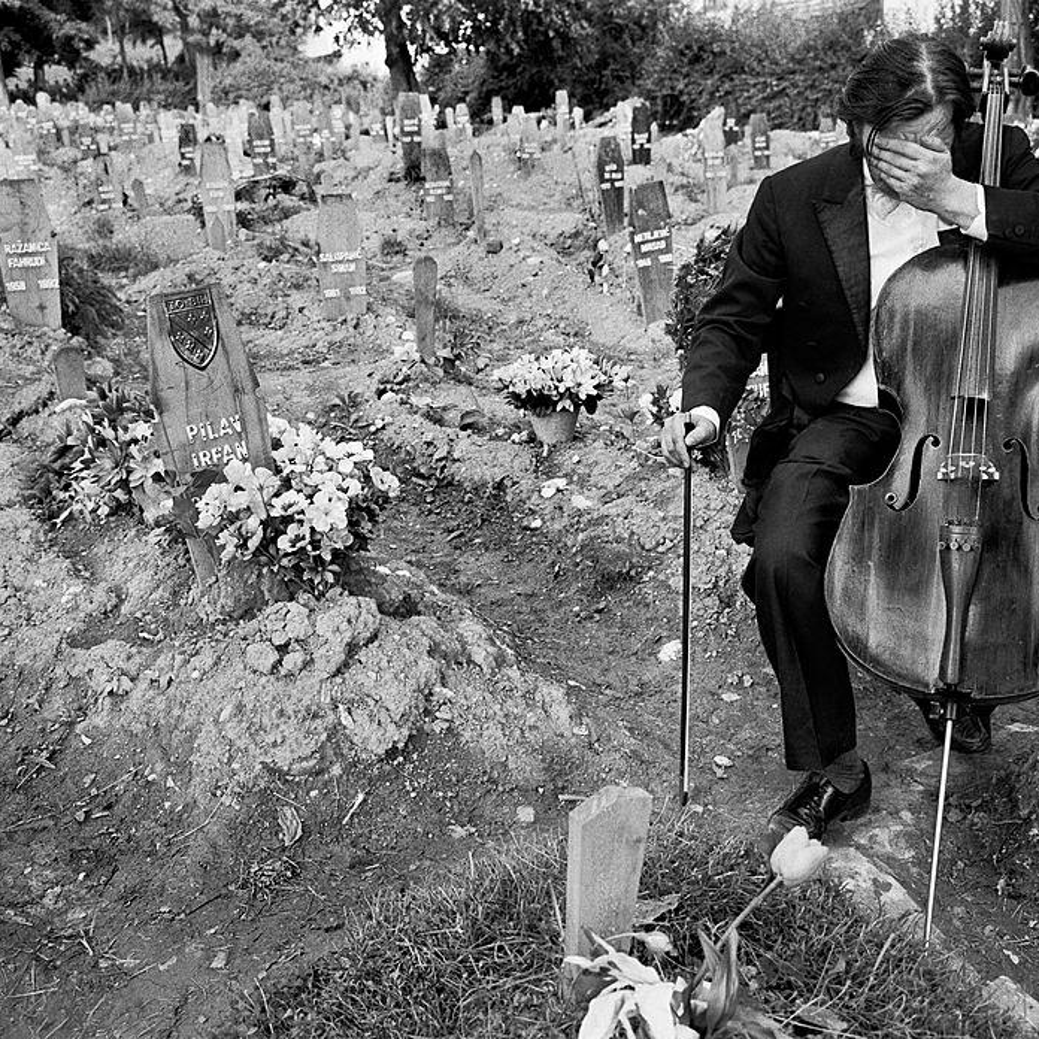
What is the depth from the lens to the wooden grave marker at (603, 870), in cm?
203.9
